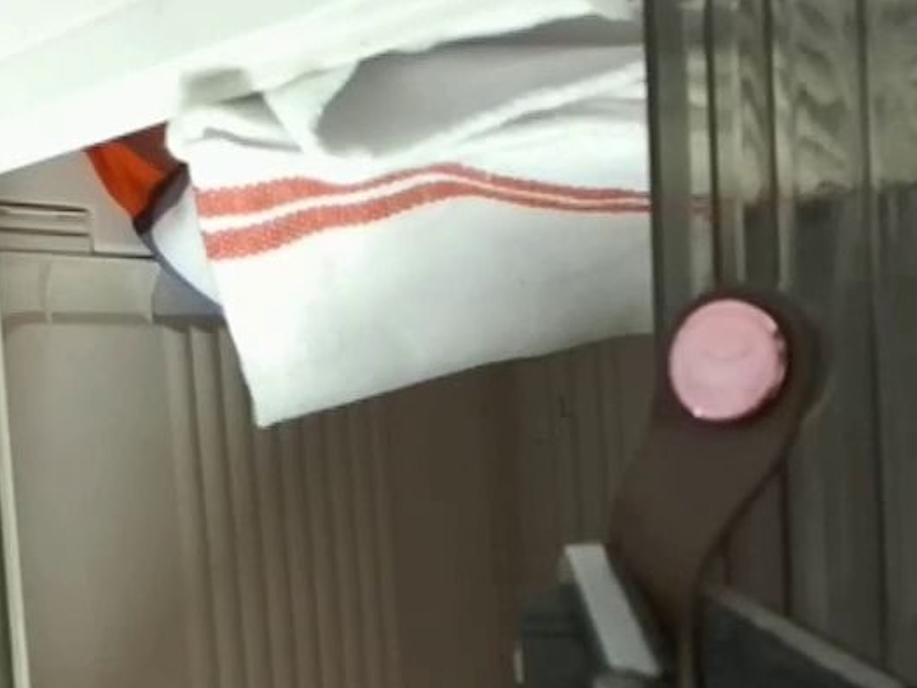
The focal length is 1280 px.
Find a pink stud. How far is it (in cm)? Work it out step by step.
Position in the image: (723, 358)
Endpoints: (727, 299), (727, 423)
Span in pixels = 423 - 299 = 124 px
True span ~ 1.6 cm
Depth = focal length * true span / span in pixels = 1280 * 1.6 / 124 = 16.5 cm
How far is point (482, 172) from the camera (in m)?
0.294
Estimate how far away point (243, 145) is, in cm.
24.6
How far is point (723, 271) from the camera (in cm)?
17.3
